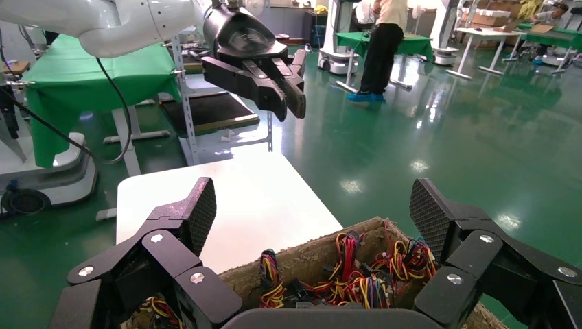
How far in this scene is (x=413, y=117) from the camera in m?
2.971

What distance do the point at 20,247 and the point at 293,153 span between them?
1.739m

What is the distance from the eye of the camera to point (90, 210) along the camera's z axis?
1756mm

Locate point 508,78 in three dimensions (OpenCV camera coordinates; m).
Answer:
(2.975, -1.233, 4.084)

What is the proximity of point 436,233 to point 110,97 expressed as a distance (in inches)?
62.63

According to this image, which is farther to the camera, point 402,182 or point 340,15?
point 340,15

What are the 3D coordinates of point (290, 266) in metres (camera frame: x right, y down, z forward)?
(-0.003, 0.139, 0.420)

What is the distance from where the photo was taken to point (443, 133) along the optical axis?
2.705m

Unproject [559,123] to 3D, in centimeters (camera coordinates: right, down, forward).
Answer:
(264.3, -44.6, 294.5)

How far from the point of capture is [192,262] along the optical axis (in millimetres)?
85

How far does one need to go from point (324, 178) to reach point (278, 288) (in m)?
1.768

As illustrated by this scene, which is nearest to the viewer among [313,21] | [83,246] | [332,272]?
[332,272]

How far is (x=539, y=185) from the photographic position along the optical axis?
6.861ft

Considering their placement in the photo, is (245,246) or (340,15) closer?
(245,246)

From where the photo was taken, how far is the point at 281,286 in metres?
0.387

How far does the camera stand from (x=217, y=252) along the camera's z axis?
2.431ft

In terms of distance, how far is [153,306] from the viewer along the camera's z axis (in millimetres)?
320

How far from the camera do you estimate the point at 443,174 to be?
2.181m

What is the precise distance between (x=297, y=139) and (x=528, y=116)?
7.995 feet

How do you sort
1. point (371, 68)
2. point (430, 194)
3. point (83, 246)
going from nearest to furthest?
point (430, 194), point (83, 246), point (371, 68)

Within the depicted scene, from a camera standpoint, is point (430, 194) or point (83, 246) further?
point (83, 246)

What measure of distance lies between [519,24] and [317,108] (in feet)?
13.532

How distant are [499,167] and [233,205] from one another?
2.237 m
